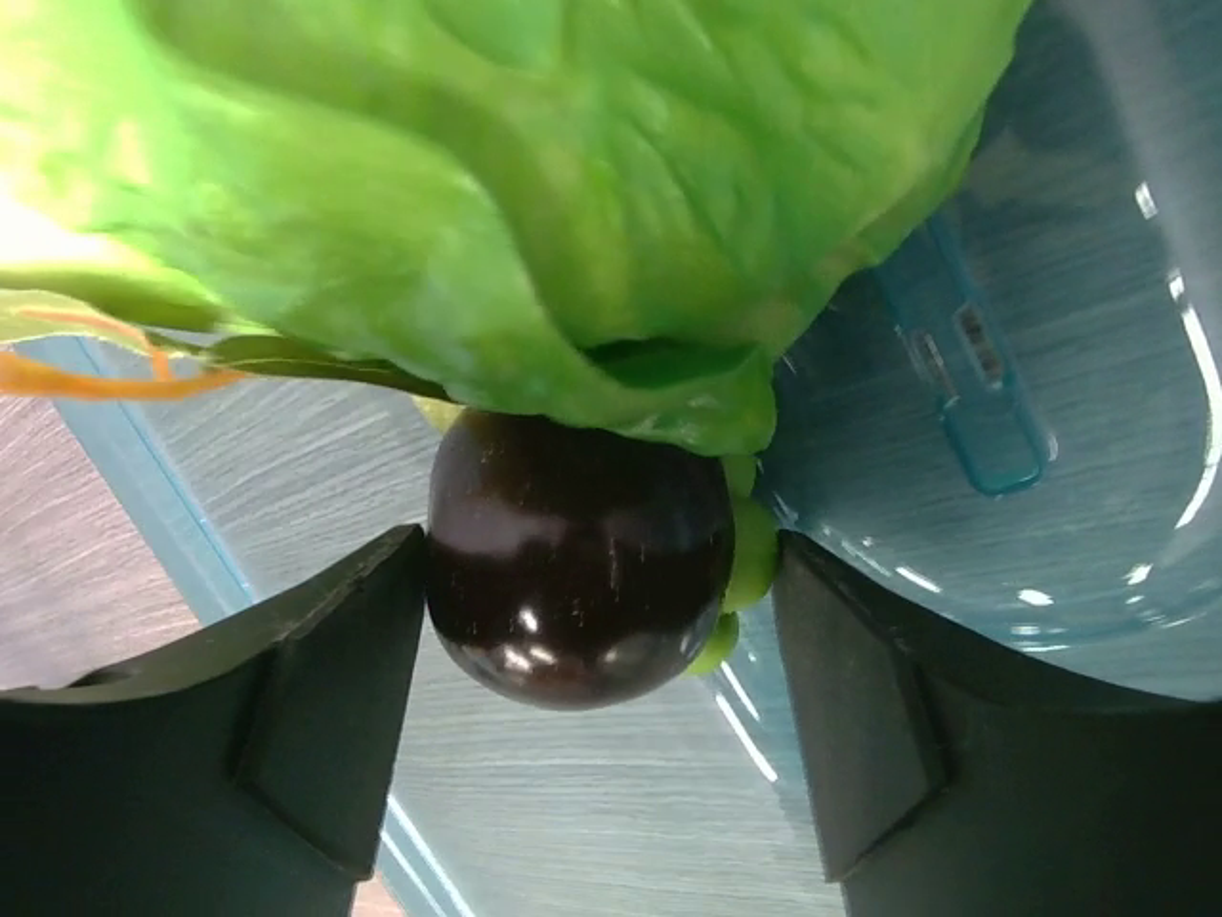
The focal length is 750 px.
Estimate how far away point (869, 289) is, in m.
0.139
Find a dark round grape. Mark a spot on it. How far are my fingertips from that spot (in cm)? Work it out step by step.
Where the fingertips would meet: pixel (599, 548), depth ≈ 14.9 cm
Dark round grape: pixel (573, 564), depth ≈ 11.3 cm
Ahead = object depth - fingertip depth = 11.3 - 14.9 = -3.6 cm
Right of the fingertips ≈ -0.3 cm
Down from the fingertips ≈ -0.2 cm
Straight-line distance = sqrt(ahead^2 + right^2 + down^2) = sqrt((-3.6)^2 + (-0.3)^2 + (-0.2)^2) = 3.6 cm
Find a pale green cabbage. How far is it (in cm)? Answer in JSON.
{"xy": [573, 172], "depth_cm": 6.1}
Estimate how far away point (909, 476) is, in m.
0.150
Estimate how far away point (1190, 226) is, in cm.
11.4
